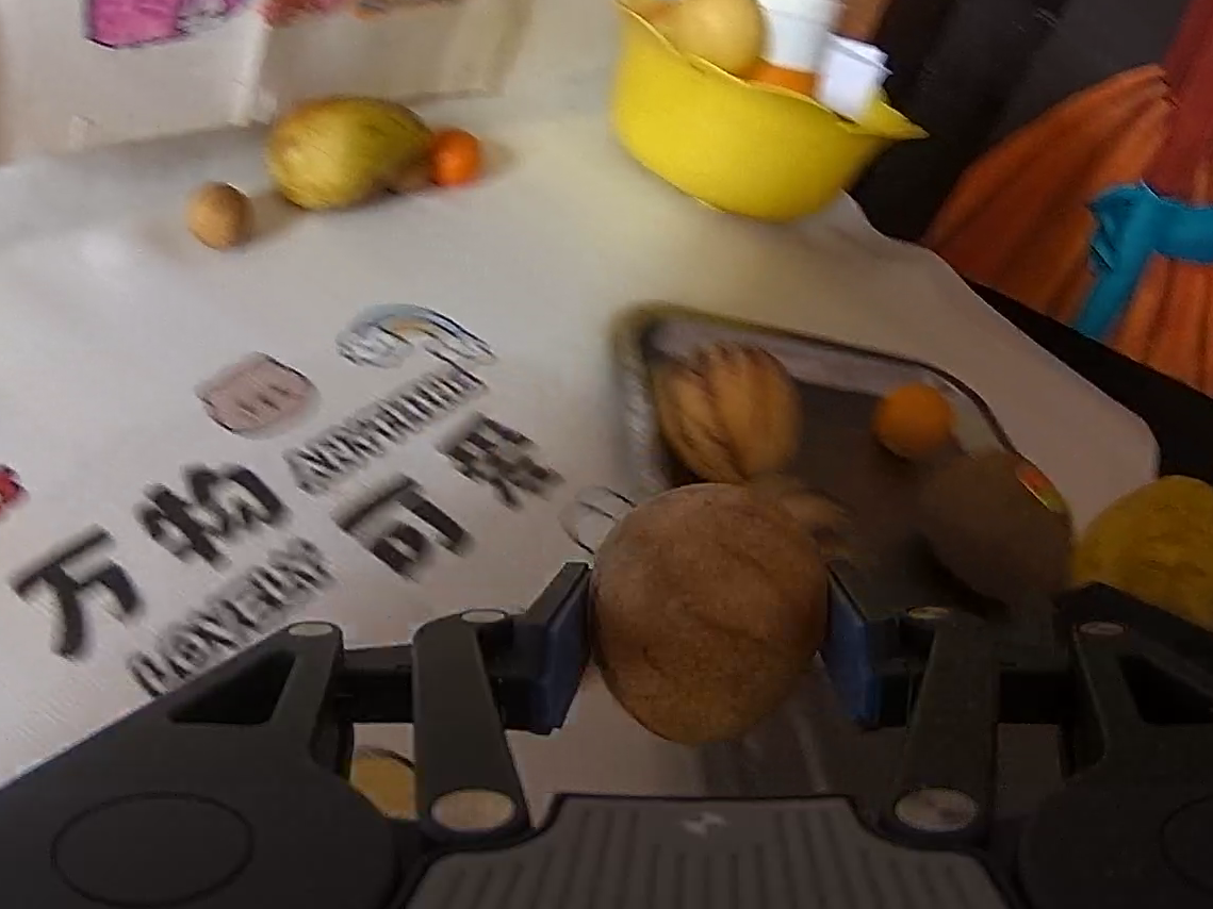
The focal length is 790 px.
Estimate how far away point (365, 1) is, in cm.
31.2
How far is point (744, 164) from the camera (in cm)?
45.4
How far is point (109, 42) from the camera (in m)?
0.21
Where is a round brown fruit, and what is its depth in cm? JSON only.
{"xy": [709, 616], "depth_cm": 12.7}
